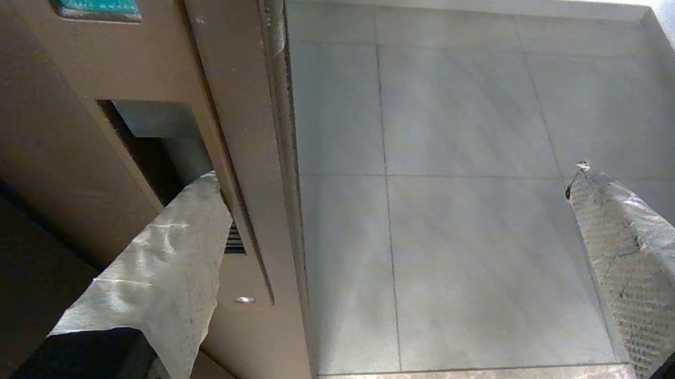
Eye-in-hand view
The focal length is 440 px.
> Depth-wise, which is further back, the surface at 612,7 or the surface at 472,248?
the surface at 612,7
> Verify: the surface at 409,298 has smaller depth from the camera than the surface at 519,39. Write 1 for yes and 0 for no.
1
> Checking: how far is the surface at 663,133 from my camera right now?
1.52 m
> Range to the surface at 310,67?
1.61 m
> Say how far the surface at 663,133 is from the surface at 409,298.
1.17 m
